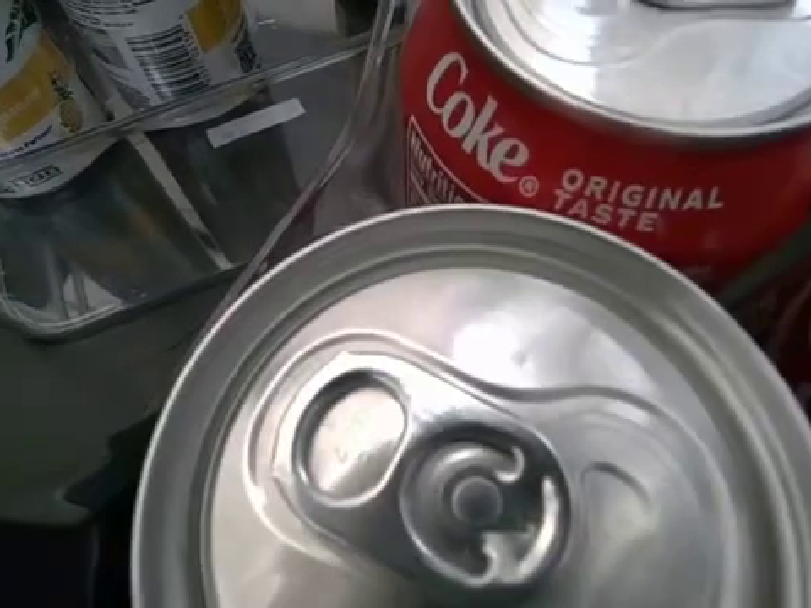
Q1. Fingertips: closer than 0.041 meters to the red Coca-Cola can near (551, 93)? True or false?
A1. false

